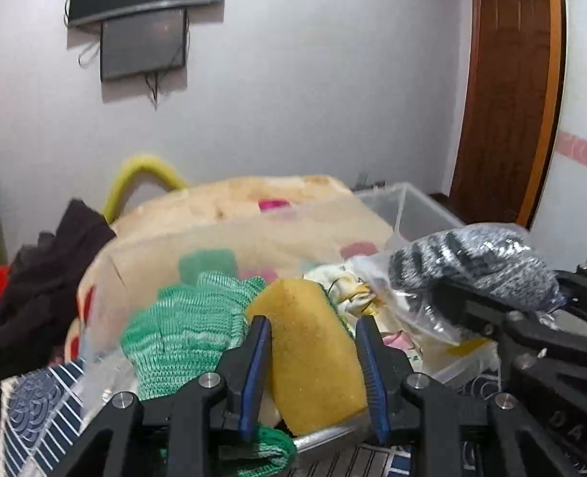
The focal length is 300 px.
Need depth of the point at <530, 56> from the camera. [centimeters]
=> 110.9 centimeters.
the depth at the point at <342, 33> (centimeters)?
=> 131.0 centimeters.
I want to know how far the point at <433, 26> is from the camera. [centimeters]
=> 144.7 centimeters.
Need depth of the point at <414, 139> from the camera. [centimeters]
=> 184.6 centimeters.
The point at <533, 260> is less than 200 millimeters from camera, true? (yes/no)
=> Yes.
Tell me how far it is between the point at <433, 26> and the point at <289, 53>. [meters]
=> 1.076 meters.
